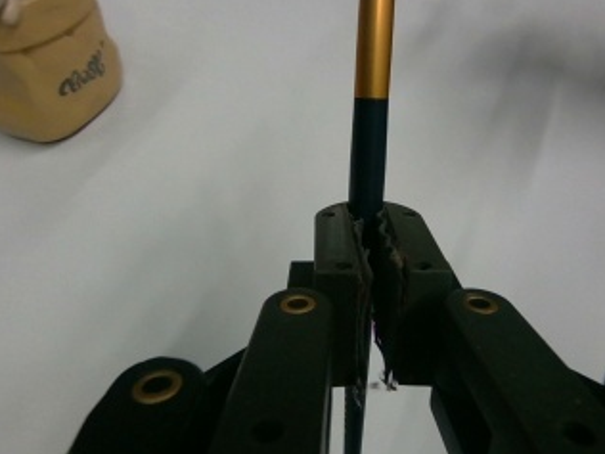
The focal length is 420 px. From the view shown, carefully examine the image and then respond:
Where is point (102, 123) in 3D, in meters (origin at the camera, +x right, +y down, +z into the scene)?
(-0.122, -0.063, 0.261)

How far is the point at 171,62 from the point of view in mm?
293

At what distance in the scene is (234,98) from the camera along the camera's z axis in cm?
28.2

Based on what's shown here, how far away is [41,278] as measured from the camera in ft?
0.69

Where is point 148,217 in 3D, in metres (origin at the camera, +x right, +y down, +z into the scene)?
(-0.084, -0.005, 0.232)

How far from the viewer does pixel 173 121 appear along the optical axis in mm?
267

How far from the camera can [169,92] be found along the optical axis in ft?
0.91

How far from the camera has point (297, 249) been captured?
0.23 metres

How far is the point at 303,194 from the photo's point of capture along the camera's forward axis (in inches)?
9.81

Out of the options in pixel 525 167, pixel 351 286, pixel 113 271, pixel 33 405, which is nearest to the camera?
pixel 351 286

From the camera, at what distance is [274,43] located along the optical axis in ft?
1.03

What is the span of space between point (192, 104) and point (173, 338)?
153mm

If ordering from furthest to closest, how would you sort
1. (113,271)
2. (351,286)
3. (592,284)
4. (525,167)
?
(525,167), (592,284), (113,271), (351,286)

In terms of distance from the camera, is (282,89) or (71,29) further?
(282,89)

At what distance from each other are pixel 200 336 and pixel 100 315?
48 millimetres

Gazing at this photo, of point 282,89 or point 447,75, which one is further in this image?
point 447,75

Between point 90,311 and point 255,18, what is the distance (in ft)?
0.81

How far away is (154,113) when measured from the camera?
0.27 meters

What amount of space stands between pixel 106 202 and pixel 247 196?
0.08 meters

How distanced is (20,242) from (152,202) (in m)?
0.07

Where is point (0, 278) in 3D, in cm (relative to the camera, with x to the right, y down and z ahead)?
(-14.5, 2.5, 20.8)

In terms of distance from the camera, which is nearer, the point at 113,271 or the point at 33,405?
the point at 33,405

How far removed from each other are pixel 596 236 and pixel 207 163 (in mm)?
250
